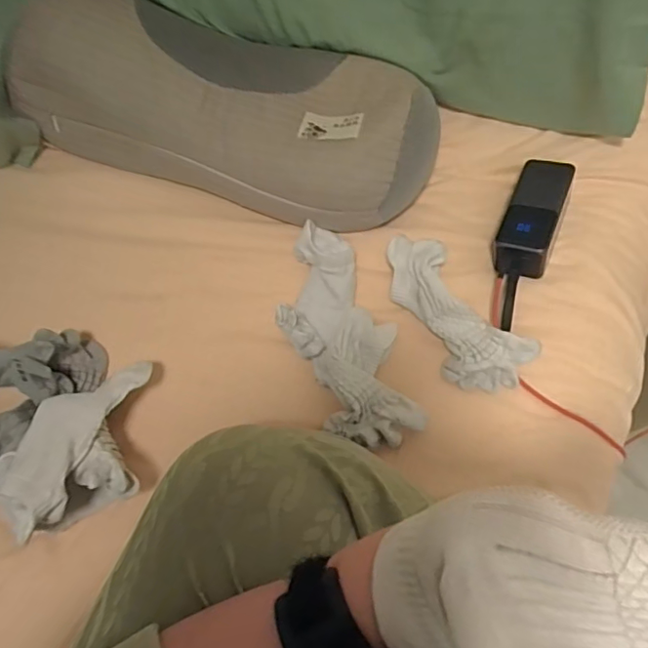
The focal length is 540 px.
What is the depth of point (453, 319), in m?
0.513
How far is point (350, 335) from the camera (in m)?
0.508
